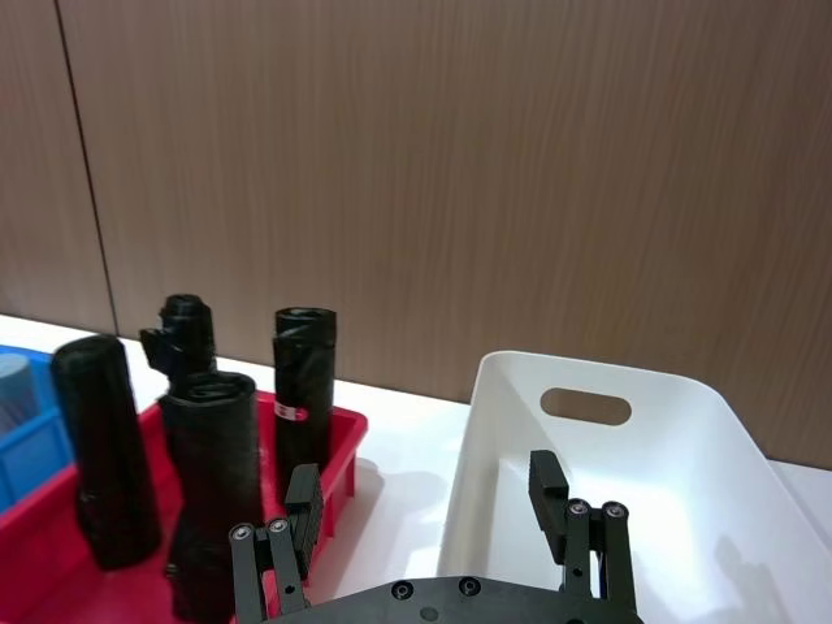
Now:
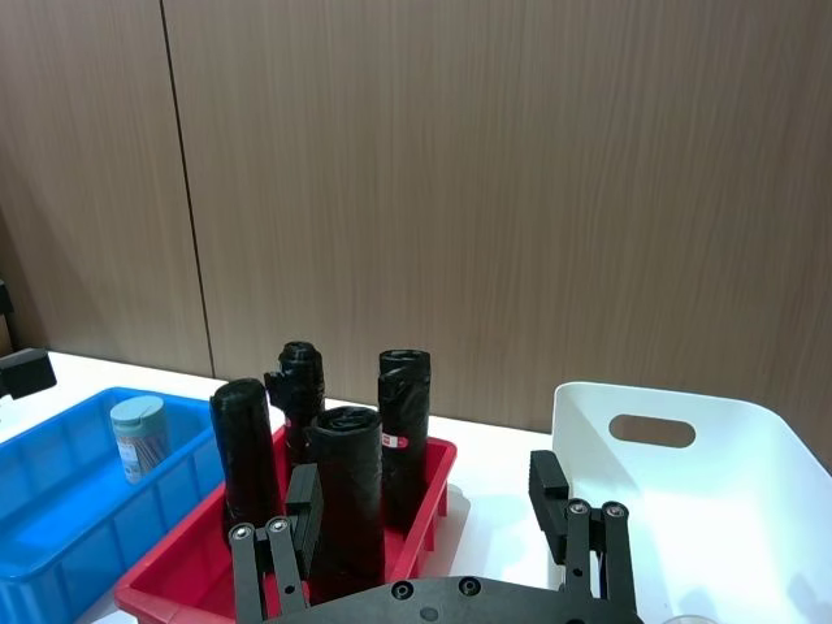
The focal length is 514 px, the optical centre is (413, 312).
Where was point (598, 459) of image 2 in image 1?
[527, 436]
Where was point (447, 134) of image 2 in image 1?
[377, 63]
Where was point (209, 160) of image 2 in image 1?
[103, 81]
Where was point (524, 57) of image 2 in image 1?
out of view
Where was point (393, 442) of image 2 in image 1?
[290, 414]
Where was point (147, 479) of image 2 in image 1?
out of view
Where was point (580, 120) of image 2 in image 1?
[526, 53]
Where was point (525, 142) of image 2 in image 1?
[465, 76]
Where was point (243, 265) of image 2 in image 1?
[147, 208]
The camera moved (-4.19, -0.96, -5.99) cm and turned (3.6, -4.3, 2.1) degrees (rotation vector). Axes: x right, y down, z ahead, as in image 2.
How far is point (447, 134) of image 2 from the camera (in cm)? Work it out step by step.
Same point in image 1: (377, 63)
Lens distortion: small
With the camera's turn undone = (377, 63) rotated by (-3.6, 4.3, -2.1) degrees = (408, 103)
Shift in x = 408 - 447 = -39 px
Pixels from centre = 408 - 413 = -5 px
Depth = (focal length × move right - pixels from centre × move ahead) / shift = (514 × (-4.19) - (-5) × (-5.99)) / (-39) = (-2153.66 - 29.95) / (-39) = -2183.61 / (-39) = 56.0 cm
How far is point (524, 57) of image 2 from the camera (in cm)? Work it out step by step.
Same point in image 1: out of view, so can't triangulate
Depth by eye ≈ 50.8 cm
